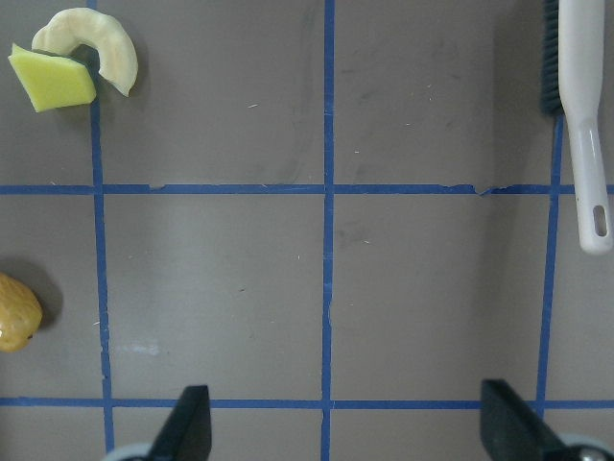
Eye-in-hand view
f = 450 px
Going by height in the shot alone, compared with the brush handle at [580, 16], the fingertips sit lower.
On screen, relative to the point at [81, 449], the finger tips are higher.
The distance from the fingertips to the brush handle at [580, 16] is 41 centimeters.
